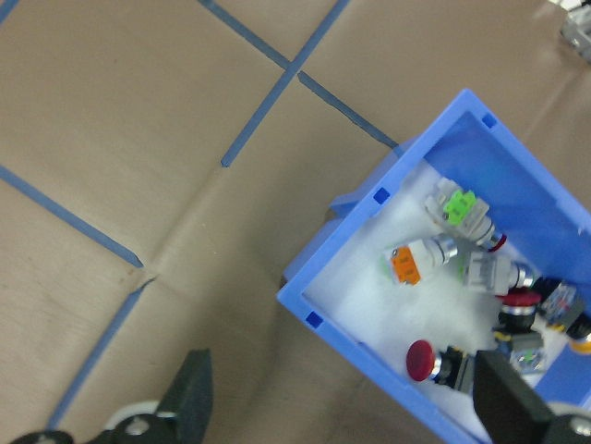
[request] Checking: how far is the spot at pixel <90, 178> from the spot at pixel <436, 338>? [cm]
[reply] 36.2 centimetres
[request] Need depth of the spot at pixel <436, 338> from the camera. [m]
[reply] 0.427 metres
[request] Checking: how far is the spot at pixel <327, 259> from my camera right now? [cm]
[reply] 28.1 centimetres
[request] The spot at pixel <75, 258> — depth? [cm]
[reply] 38.2 centimetres
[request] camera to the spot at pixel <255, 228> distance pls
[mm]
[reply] 405 millimetres
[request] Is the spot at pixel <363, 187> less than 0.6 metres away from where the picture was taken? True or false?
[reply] true
